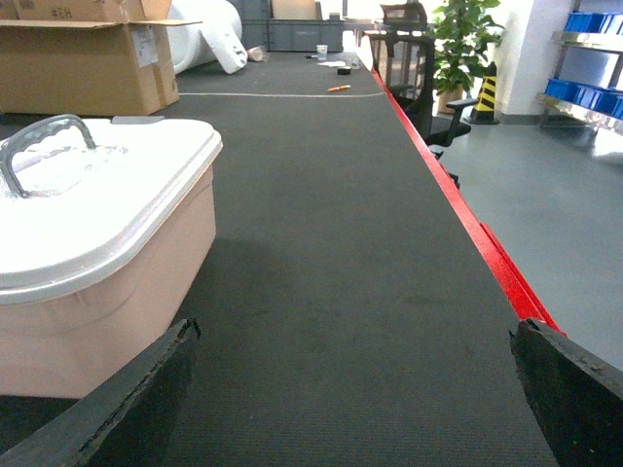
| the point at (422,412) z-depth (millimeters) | 326 |
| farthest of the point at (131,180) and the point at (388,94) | point at (388,94) |
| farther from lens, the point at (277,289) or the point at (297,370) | point at (277,289) |
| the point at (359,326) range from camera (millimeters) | 410 |
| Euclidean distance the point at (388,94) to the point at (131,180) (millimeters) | 1317 |
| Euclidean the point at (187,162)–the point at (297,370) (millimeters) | 224 |
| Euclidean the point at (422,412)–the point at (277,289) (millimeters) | 211 |
